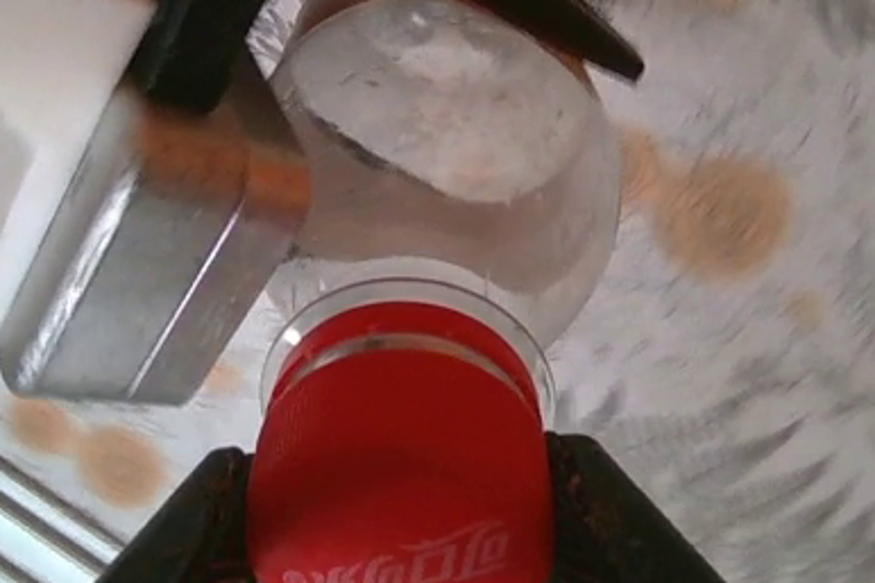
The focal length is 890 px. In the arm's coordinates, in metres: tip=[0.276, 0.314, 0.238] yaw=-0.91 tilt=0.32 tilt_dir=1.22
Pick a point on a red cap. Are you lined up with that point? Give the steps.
Red cap: at (402, 534)
Spot straight below the gripper: (395, 485)
Gap right in the picture ≈ 0.002 m
Gap up in the picture ≈ 0.003 m
Picture right, in the arm's axes = (cos(yaw), sin(yaw)) = (cos(-0.91), sin(-0.91)) = (0.614, -0.790)
Picture up, in the arm's axes = (-sin(yaw), cos(yaw)) = (0.790, 0.614)
Move = gap right × picture right + gap up × picture up = 0.002 × (0.614, -0.790) + 0.003 × (0.790, 0.614) = (0.004, 0.000) m
Goal = tip + move = (0.276, 0.314) + (0.004, 0.000) = (0.280, 0.314) m
Length of the move = √(0.004² + 0.000²) = 0.004 m
Lined up (within 0.02 m)? 0.004 < 0.02, so yes
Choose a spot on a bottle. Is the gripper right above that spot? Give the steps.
Bottle: at (377, 470)
Spot straight below the gripper: (395, 485)
Gap right in the picture ≈ 0.000 m
Gap up in the picture ≈ 0.008 m
Picture right, in the arm's axes = (cos(yaw), sin(yaw)) = (cos(-0.91), sin(-0.91)) = (0.614, -0.790)
Picture up, in the arm's axes = (-sin(yaw), cos(yaw)) = (0.790, 0.614)
Move = gap right × picture right + gap up × picture up = 0.000 × (0.614, -0.790) + 0.008 × (0.790, 0.614) = (0.006, 0.005) m
Goal = tip + move = (0.276, 0.314) + (0.006, 0.005) = (0.282, 0.319) m
Length of the move = √(0.006² + 0.005²) = 0.008 m
Lined up (within 0.02 m)? 0.008 < 0.02, so yes
